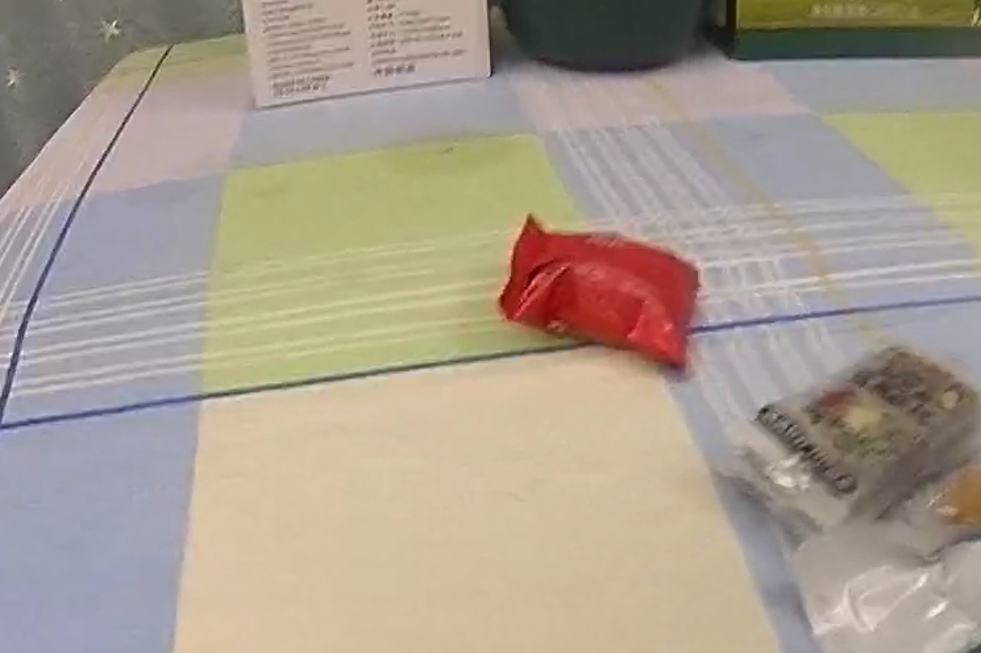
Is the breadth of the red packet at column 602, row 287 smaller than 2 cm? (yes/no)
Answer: No.
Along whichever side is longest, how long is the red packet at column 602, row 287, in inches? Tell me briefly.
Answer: End to end, the red packet at column 602, row 287 spans about 2.4 in.
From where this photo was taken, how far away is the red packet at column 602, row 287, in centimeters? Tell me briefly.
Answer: Along the camera's viewing axis, the red packet at column 602, row 287 is 30.7 cm out.
